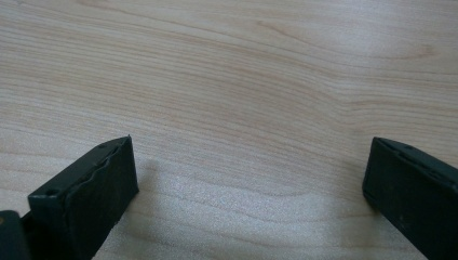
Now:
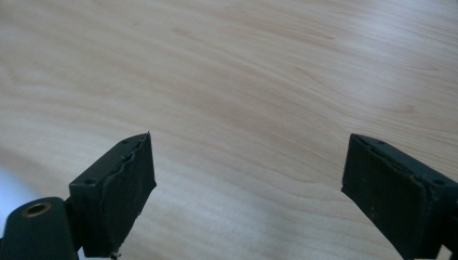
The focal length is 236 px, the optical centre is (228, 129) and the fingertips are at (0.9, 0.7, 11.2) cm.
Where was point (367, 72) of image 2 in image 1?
[358, 9]
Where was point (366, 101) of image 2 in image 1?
[363, 51]
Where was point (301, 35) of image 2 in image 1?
out of view
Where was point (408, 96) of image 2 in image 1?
[421, 33]
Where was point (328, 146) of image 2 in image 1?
[317, 130]
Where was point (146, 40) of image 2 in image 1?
[37, 23]
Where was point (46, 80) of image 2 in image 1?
out of view
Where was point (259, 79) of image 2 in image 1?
[204, 48]
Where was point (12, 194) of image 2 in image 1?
out of view
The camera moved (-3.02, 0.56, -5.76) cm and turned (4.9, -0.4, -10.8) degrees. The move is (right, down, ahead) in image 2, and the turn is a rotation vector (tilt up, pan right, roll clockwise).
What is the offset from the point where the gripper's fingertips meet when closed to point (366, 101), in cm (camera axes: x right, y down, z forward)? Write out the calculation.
Same point in image 1: (363, 51)
Lens distortion: small
Without the rotation = (363, 51) rotated by (-4.9, 0.4, 10.8) degrees = (373, 99)
Parallax in x = 373 − 366 = 7 px, too small to triangulate
Depth ≈ 19.0 cm
Right of the camera = (x − centre x) × depth ÷ focal length = (366 − 228) × 19.0 ÷ 236 = 11.1 cm
Down from the camera = (y − centre y) × depth ÷ focal length = (101 − 129) × 19.0 ÷ 236 = -2.3 cm
Offset = (right, down, depth) − fingertips = (11.1, -2.3, 19.0) − (0.9, 0.7, 11.2) = (10.2, -3.0, 7.8) cm
If I closed now, would that point be between the fingertips? no
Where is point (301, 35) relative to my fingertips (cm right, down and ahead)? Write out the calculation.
Same point in image 1: out of view, so can't triangulate
Depth ≈ 22.8 cm
Right of the camera = (x − centre x) × depth ÷ focal length = (301 − 228) × 22.8 ÷ 236 = 7.1 cm
Down from the camera = (y − centre y) × depth ÷ focal length = (35 − 129) × 22.8 ÷ 236 = -9.1 cm
Offset = (right, down, depth) − fingertips = (7.1, -9.1, 22.8) − (0.9, 0.7, 11.2) = (6.2, -9.8, 11.6) cm
If I closed now, would that point be between the fingertips? no
